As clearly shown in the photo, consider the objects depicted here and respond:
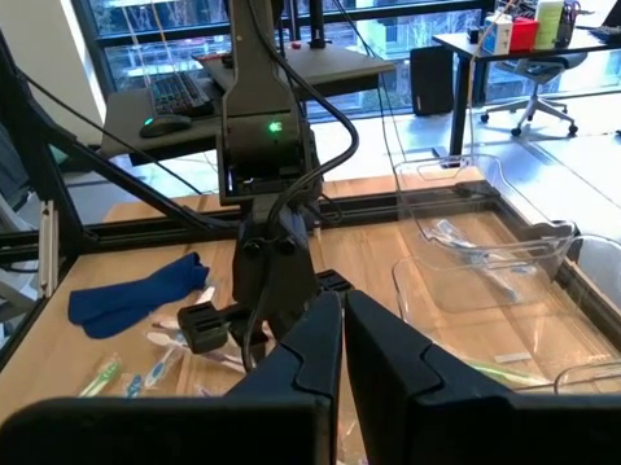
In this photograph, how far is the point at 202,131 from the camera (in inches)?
40.70

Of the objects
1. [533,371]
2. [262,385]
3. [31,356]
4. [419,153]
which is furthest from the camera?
[419,153]

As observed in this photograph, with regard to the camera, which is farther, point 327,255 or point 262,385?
point 327,255

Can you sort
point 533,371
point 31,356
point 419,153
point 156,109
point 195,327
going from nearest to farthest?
1. point 195,327
2. point 533,371
3. point 31,356
4. point 156,109
5. point 419,153

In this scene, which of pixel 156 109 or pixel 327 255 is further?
pixel 156 109

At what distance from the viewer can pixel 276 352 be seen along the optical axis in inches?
2.78

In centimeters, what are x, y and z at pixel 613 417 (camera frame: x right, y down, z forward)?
(2.5, 1.6, 3.5)

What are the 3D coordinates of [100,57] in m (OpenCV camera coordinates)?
(-1.702, -1.417, 3.365)

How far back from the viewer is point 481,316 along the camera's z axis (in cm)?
52.5

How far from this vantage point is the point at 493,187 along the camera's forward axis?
2.460ft

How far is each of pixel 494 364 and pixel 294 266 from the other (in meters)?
0.296

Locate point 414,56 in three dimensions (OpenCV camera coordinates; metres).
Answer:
(0.835, -1.421, 3.380)

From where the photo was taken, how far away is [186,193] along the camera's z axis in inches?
39.08

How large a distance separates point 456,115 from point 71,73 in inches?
111.22

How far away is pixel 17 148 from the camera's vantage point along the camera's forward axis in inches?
23.86

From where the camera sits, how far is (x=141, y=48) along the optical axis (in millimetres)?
3370

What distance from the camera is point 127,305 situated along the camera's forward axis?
581mm

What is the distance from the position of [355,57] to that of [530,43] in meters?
1.304

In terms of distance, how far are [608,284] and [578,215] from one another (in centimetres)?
209.4

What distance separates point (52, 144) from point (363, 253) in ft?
1.632

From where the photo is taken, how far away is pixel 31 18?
293.9cm

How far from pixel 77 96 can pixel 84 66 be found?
0.785 feet
